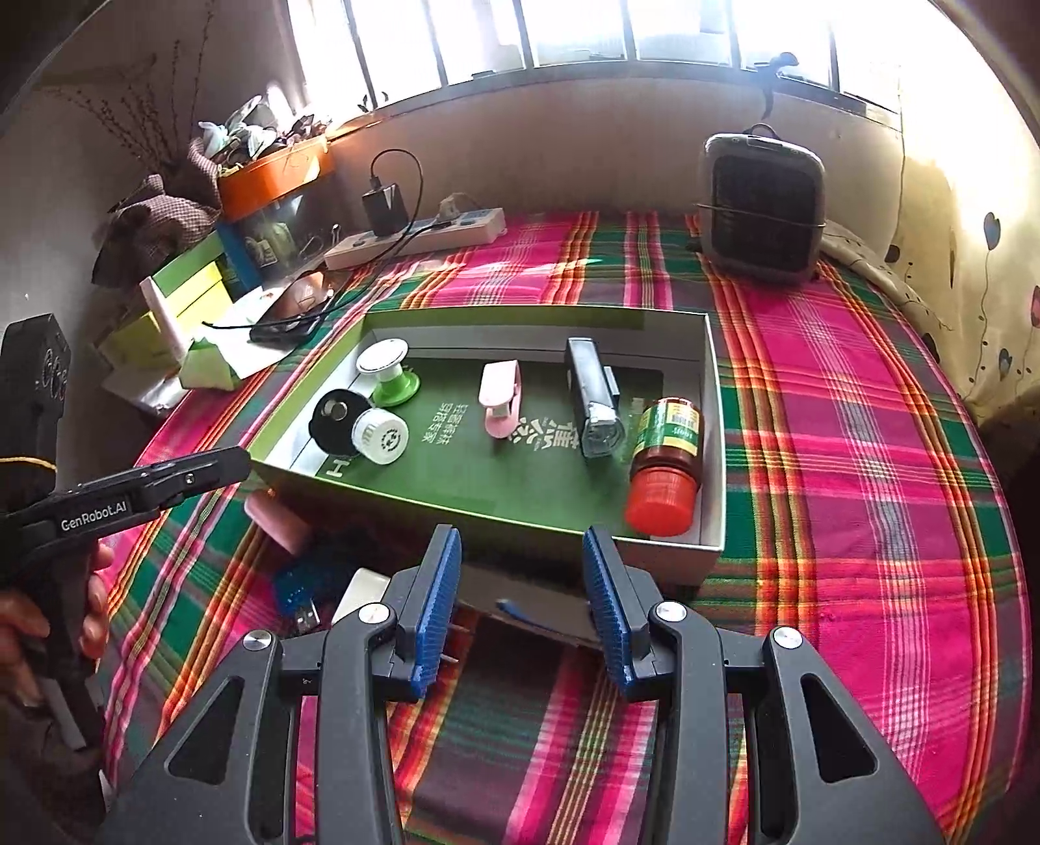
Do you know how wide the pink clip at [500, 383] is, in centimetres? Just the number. 2.1
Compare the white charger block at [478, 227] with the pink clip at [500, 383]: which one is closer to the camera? pink clip
